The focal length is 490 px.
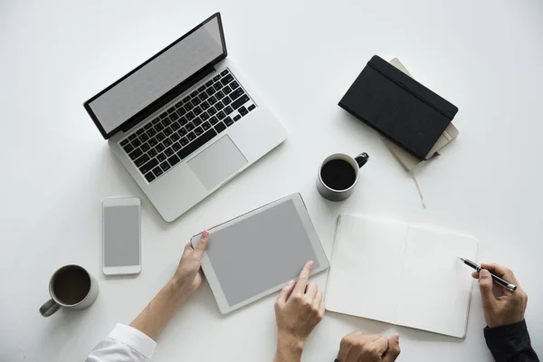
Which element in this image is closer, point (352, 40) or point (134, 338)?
point (134, 338)

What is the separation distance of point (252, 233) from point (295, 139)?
256 millimetres

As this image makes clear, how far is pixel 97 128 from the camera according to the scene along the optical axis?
114 centimetres

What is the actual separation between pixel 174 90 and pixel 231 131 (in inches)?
6.6

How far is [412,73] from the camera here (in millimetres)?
1274

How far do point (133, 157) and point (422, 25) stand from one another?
2.67ft

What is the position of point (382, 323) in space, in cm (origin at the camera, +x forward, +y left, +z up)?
(115, -26, -33)

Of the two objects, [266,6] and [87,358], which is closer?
[87,358]

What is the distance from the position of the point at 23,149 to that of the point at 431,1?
43.5 inches

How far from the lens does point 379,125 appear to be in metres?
1.20

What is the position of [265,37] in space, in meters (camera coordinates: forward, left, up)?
(1.27, 0.02, 0.37)

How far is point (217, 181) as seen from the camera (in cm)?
117

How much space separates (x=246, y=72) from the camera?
1.25 m

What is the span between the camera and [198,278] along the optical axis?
1138 millimetres

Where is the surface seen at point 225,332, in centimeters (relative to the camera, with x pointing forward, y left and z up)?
(114, 11, -35)

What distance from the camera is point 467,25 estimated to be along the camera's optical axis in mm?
1280

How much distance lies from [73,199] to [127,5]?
0.52 meters

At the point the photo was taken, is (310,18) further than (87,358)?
Yes

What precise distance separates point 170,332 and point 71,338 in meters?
0.23

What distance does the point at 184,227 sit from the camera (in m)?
1.17

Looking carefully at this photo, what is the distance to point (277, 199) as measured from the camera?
1181 mm
